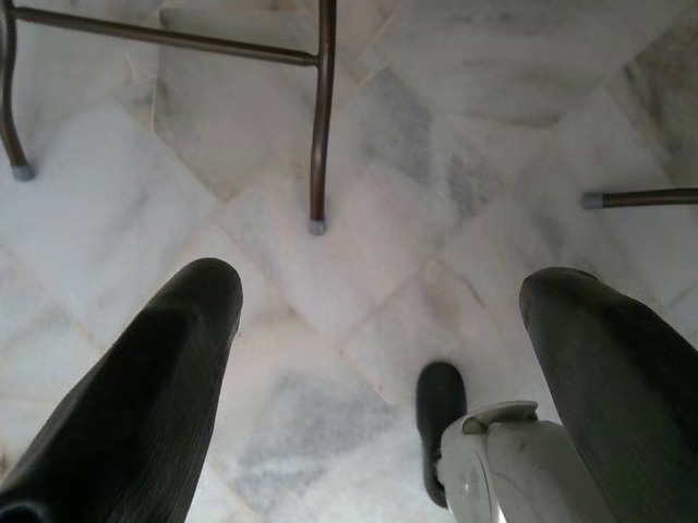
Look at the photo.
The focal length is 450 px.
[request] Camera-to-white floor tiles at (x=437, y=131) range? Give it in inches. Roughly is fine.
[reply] 26in
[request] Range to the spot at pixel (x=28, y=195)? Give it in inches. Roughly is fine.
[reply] 26in
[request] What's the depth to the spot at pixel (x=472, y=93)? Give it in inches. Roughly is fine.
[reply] 26in
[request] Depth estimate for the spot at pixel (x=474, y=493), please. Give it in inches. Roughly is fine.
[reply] 12in
